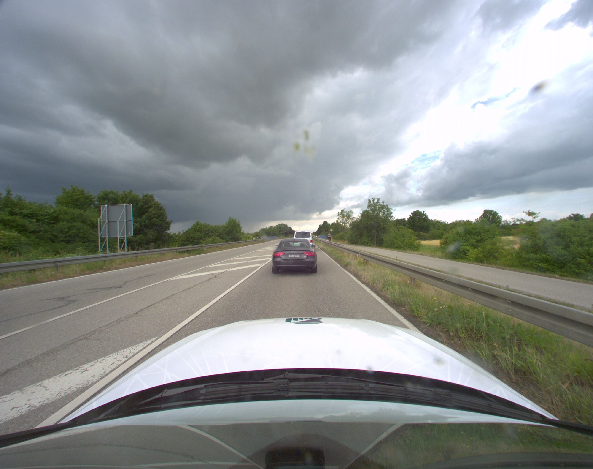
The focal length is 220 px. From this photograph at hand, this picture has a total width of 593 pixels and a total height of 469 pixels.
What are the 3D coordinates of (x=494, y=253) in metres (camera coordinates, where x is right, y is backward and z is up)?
(10.13, -11.59, -1.03)

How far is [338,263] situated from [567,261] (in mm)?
8627

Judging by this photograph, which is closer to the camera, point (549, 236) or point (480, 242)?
point (549, 236)

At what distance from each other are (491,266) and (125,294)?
13.9 m

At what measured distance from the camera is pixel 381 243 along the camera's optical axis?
94.2ft

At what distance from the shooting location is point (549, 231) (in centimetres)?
930

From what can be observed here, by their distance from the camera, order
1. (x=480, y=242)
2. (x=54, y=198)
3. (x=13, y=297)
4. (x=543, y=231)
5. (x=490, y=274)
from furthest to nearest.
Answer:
(x=54, y=198)
(x=480, y=242)
(x=543, y=231)
(x=490, y=274)
(x=13, y=297)

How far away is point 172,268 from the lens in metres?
11.1

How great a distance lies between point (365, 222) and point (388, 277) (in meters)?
21.6

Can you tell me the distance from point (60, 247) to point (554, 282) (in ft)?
92.1

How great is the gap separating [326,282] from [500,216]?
86347 mm

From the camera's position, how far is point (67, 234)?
1836 centimetres

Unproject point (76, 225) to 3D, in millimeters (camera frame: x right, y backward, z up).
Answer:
(-19398, -19183, 689)

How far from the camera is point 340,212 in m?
44.1

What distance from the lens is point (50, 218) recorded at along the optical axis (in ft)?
62.5

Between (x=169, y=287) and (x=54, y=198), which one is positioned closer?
(x=169, y=287)

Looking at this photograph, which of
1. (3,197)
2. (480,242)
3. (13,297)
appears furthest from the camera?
(3,197)

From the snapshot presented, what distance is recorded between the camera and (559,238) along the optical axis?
847cm

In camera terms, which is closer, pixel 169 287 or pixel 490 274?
pixel 169 287

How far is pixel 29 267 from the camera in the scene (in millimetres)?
7908

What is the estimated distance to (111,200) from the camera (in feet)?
91.0

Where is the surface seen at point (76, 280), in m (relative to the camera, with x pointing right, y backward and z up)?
(-8.14, -8.05, -1.70)

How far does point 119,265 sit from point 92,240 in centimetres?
1279
